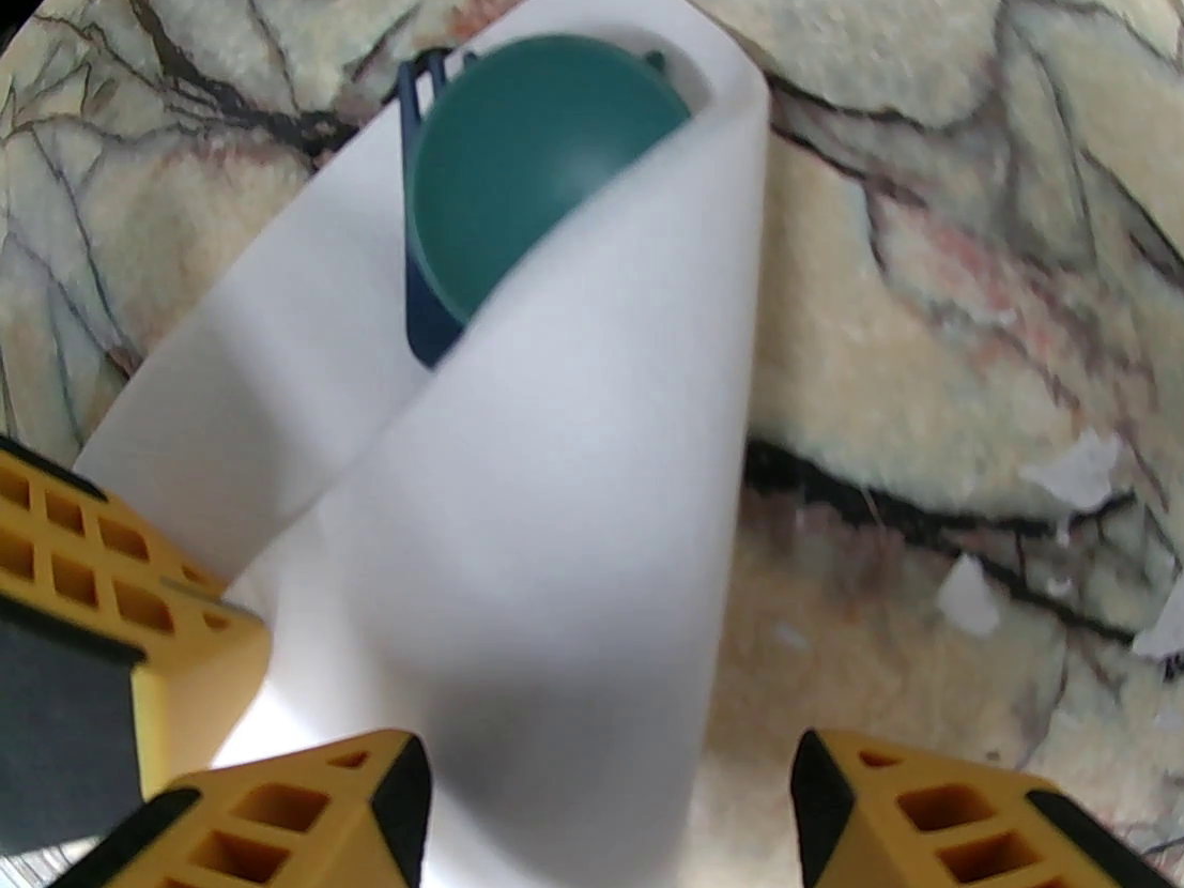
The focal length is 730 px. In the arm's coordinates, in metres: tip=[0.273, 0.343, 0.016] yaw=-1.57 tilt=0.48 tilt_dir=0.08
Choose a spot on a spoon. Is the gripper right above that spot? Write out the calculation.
Spoon: pixel (535, 154)
Spot straight below the gripper: (635, 688)
Gap right in the image ≈ -0.014 m
Gap up in the image ≈ 0.077 m
Image right, in the arm's axes = (cos(yaw), sin(yaw)) = (cos(-1.57), sin(-1.57)) = (0.001, -1.000)
Image up, in the arm's axes = (-sin(yaw), cos(yaw)) = (1.000, 0.001)
Move = gap right · image right + gap up · image up = -0.014 · (0.001, -1.000) + 0.077 · (1.000, 0.001) = (0.077, 0.014) m
Goal = tip + move = (0.273, 0.343) + (0.077, 0.014) = (0.350, 0.357) m
Distance to move = √(0.077² + 0.014²) = 0.078 m
Lined up (within 0.02 m)? 0.078 ≥ 0.02, so no
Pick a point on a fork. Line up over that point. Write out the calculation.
Fork: pixel (414, 303)
Spot straight below the gripper: (635, 688)
Gap right in the image ≈ -0.034 m
Gap up in the image ≈ 0.057 m
Image right, in the arm's axes = (cos(yaw), sin(yaw)) = (cos(-1.57), sin(-1.57)) = (0.001, -1.000)
Image up, in the arm's axes = (-sin(yaw), cos(yaw)) = (1.000, 0.001)
Move = gap right · image right + gap up · image up = -0.034 · (0.001, -1.000) + 0.057 · (1.000, 0.001) = (0.057, 0.034) m
Goal = tip + move = (0.273, 0.343) + (0.057, 0.034) = (0.330, 0.377) m
Distance to move = √(0.057² + 0.034²) = 0.066 m
Lined up to begin with (within 0.02 m)? 0.066 ≥ 0.02, so no
